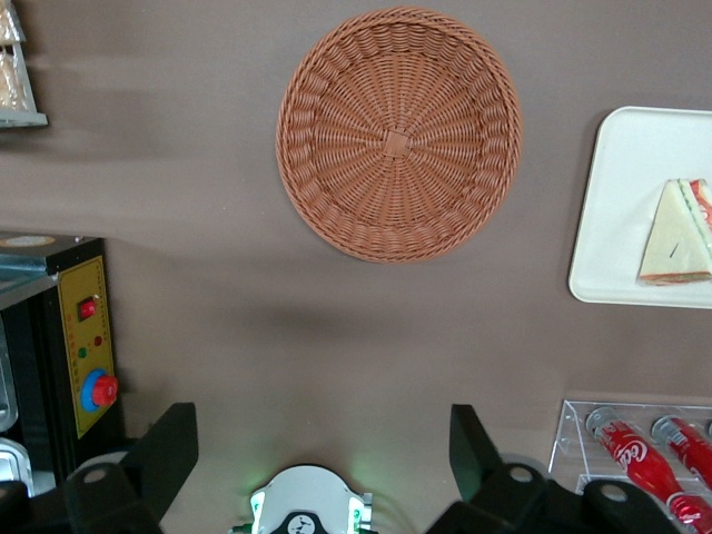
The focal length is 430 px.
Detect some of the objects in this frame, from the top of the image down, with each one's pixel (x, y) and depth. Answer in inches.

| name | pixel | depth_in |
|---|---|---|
| round wicker basket | [398, 131] | 21.8 |
| white square plate | [638, 149] | 22.4 |
| plastic-wrapped bread | [679, 247] | 21.9 |
| black and yellow machine | [60, 409] | 21.1 |
| red soda bottle | [674, 433] | 25.5 |
| clear plastic tray | [576, 460] | 27.7 |
| red soda bottle | [643, 464] | 22.0 |

